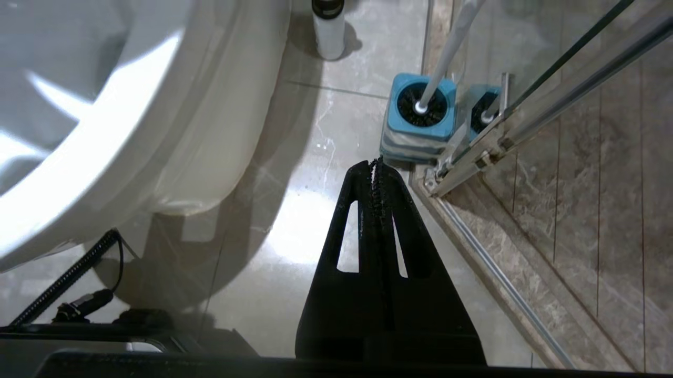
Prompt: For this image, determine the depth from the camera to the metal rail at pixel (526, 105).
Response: About 31.3 centimeters

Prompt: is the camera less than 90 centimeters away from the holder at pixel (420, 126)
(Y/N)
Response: Y

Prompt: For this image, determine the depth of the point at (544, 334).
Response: About 54.5 centimeters

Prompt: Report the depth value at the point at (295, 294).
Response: About 61.3 centimeters

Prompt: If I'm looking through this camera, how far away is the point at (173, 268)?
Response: About 62.7 centimeters

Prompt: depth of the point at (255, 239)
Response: About 63.5 centimeters

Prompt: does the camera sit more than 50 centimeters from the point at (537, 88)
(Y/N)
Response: N

